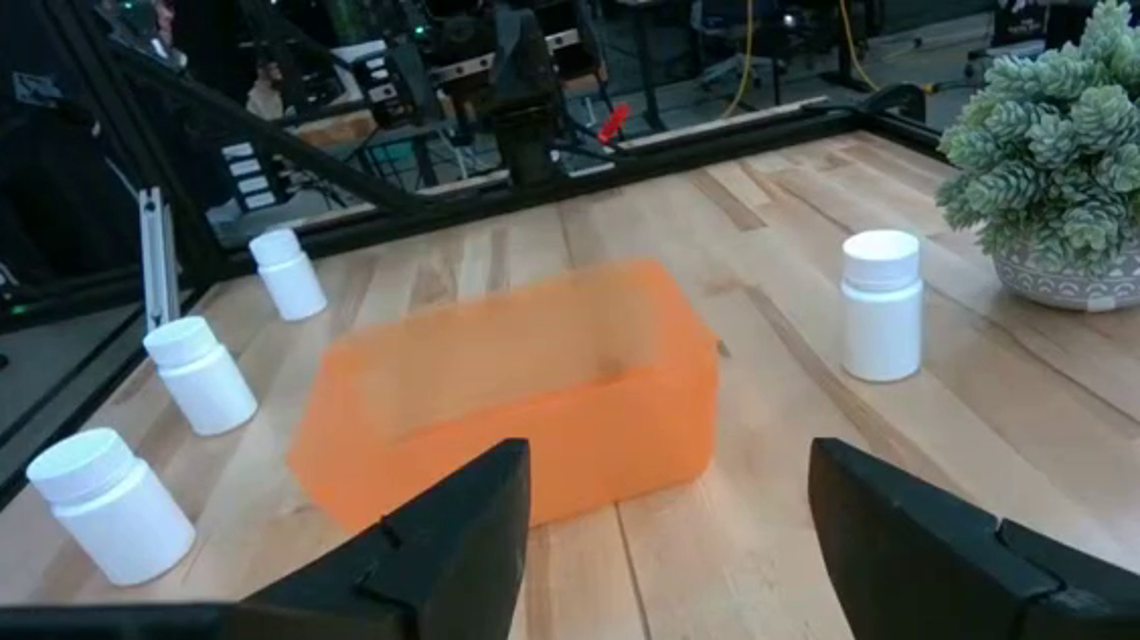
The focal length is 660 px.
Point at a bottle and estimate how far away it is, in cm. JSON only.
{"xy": [114, 507], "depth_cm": 30.4}
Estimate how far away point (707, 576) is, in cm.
26.8
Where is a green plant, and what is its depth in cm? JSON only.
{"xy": [1108, 140], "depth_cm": 29.2}
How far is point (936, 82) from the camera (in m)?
3.77
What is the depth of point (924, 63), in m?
4.28
